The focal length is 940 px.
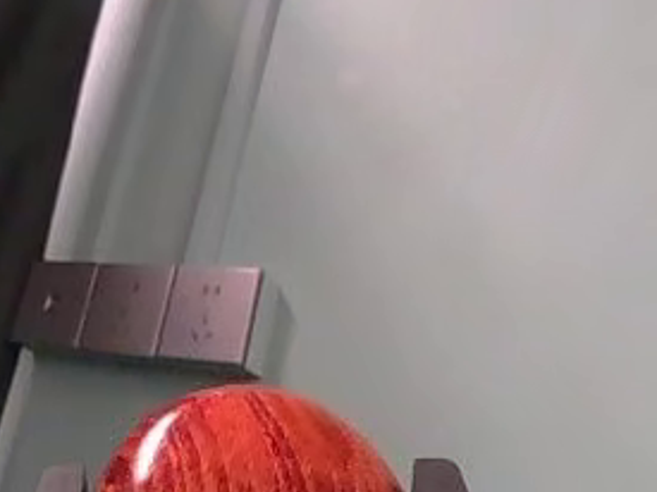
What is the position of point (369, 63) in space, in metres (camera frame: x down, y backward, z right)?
(-0.172, -0.890, 0.037)

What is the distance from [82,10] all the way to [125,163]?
19.9cm

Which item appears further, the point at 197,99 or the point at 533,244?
the point at 197,99

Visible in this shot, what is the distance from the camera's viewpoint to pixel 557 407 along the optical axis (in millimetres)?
716

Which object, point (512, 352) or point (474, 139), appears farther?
point (474, 139)

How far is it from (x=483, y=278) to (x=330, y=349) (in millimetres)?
137

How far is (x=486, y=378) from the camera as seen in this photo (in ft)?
2.43

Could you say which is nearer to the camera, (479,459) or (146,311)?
(479,459)

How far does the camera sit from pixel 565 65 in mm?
808

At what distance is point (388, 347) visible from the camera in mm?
780

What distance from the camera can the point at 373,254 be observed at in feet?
2.67

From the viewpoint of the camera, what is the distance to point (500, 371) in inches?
29.12

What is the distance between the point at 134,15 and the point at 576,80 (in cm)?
51.1

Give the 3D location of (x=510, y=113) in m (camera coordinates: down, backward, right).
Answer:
(-0.112, -0.813, 0.150)

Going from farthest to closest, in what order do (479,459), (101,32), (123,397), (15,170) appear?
1. (101,32)
2. (15,170)
3. (123,397)
4. (479,459)

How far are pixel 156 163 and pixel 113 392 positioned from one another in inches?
9.34

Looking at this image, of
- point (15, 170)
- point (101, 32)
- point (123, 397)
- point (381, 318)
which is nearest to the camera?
point (381, 318)

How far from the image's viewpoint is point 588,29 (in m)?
0.81

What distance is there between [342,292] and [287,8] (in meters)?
0.32

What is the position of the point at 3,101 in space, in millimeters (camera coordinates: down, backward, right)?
(-148, -929, -334)

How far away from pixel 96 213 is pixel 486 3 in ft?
1.43

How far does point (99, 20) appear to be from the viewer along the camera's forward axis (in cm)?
105.7

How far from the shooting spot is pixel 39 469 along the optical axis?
0.86 metres
